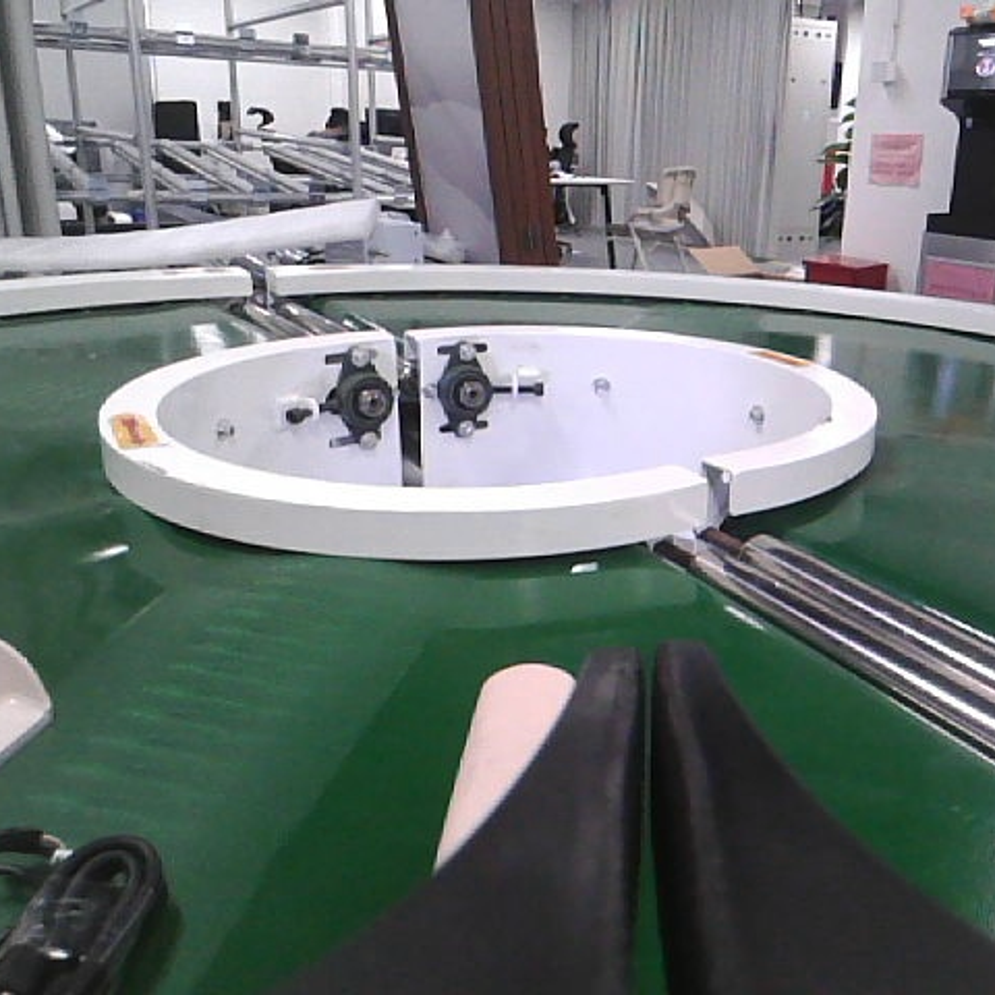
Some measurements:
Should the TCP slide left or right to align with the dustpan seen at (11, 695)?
left
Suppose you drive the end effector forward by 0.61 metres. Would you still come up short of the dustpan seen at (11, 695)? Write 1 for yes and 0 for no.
0
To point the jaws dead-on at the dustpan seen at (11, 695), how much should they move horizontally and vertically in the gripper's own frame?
left by 0.276 metres, then down by 0.189 metres
